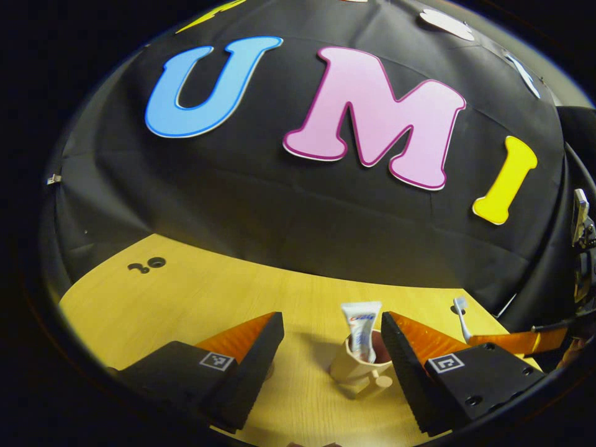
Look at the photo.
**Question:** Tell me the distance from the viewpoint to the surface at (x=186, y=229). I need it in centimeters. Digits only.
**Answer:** 51.2

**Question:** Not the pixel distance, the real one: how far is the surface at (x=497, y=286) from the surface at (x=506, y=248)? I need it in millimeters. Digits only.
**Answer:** 214

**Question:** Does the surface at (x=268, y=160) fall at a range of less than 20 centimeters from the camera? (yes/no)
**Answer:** No.

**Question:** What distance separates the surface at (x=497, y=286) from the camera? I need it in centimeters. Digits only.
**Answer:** 42.8

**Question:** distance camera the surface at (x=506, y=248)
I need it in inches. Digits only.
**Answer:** 14.4

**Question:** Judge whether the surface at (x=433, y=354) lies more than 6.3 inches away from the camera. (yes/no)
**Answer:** No.

